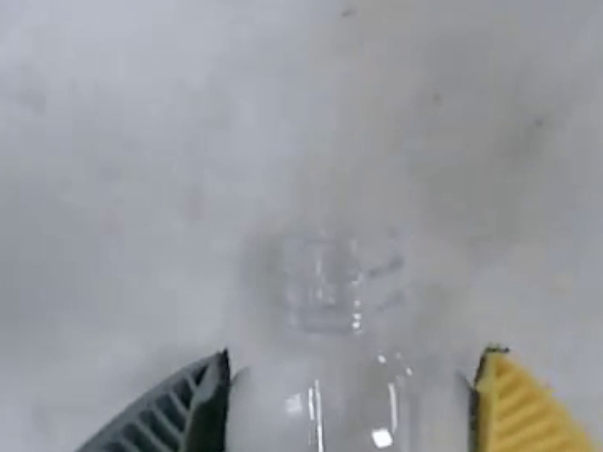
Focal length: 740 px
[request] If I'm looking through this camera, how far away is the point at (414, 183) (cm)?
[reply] about 12.9 cm
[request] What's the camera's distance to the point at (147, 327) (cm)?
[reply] about 14.3 cm
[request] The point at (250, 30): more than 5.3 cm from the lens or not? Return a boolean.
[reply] true
